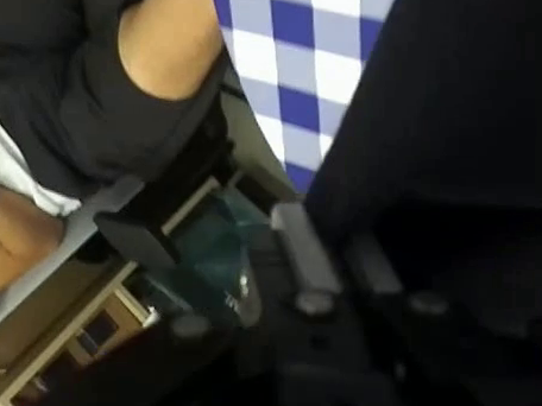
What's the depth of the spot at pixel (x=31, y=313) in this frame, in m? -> 1.830
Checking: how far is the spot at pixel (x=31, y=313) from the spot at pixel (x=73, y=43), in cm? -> 71.9
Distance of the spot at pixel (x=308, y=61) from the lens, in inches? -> 29.9
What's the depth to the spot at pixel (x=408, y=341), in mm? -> 124
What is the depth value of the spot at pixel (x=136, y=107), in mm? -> 1260
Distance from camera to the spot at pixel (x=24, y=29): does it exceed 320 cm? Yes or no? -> no
